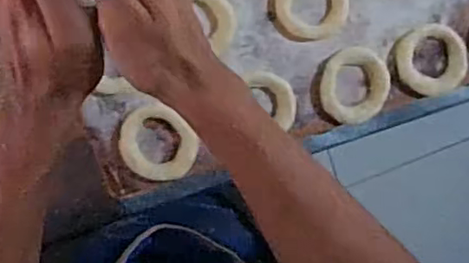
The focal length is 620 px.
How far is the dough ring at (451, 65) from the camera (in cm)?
52.9
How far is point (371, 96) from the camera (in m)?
0.515
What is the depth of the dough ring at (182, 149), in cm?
50.5
